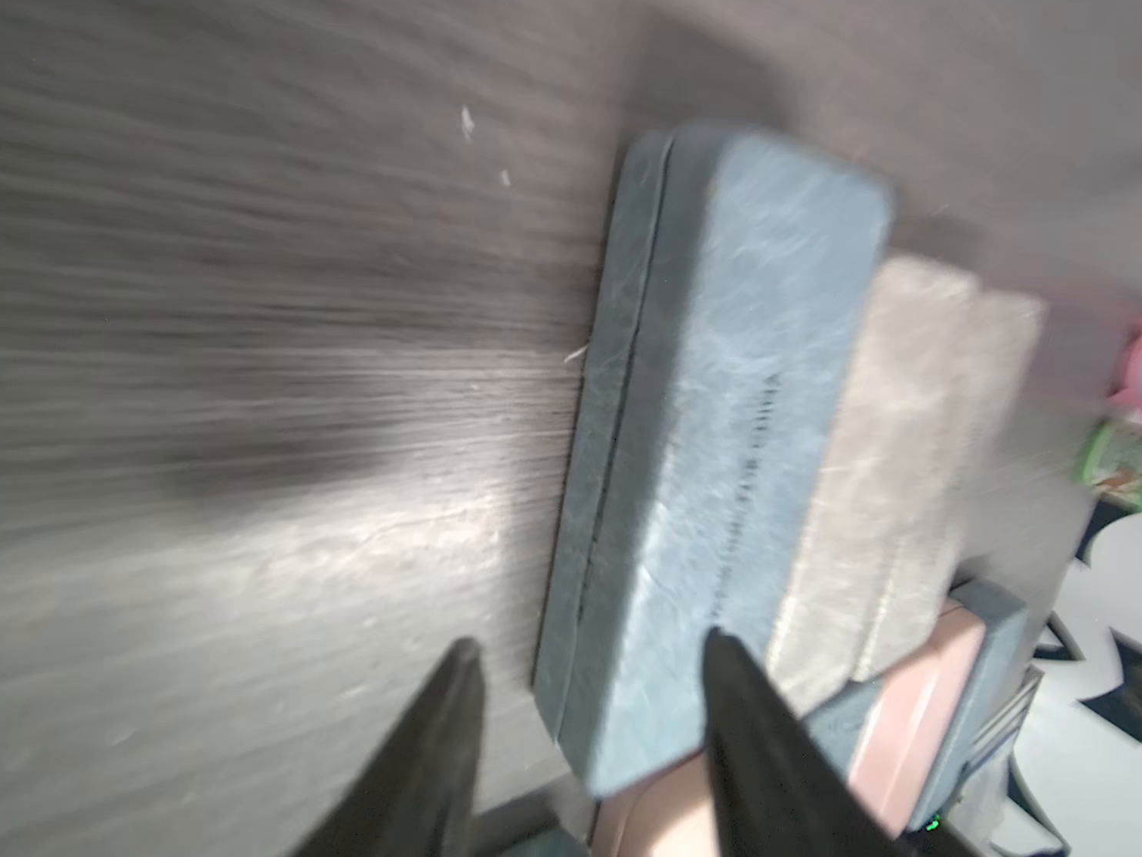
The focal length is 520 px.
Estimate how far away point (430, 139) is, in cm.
9.9
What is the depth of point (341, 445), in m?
0.106
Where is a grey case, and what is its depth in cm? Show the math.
Position in the image: (898, 427)
Edge pixels: (831, 694), (968, 273)
Size in pixels = sqrt((968 - 831)**2 + (694 - 273)**2) = 443 px
True size ~ 15.1 cm
Depth = focal length * true size / size in pixels = 520 * 15.1 / 443 = 17.7 cm
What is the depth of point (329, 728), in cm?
12.4
